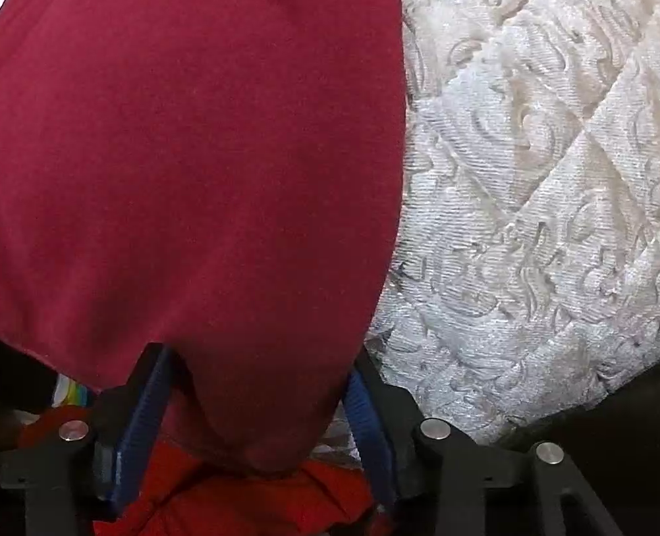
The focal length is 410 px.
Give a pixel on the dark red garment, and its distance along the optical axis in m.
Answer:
(188, 102), 0.112 m

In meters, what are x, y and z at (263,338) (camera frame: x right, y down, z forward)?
(-0.017, 0.019, 0.108)

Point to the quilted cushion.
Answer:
[584,102]

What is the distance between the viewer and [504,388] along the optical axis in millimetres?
102

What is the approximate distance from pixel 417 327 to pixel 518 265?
3.1 centimetres

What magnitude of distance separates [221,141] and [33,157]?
0.088 meters

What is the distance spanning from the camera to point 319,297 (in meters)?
0.105

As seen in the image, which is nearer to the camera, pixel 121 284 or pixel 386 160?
pixel 386 160

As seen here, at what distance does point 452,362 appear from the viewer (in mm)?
105

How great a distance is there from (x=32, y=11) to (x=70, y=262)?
0.177 metres

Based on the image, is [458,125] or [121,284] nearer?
[458,125]

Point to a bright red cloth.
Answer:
(228, 516)

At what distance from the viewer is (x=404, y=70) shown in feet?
0.317

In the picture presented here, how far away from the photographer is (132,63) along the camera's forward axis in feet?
0.388

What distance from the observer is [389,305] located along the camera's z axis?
0.106 meters

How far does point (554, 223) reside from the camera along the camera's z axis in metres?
0.089

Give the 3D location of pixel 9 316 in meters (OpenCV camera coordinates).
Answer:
(-0.140, 0.024, 0.138)

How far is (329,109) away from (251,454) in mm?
106

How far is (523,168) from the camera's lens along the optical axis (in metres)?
0.088
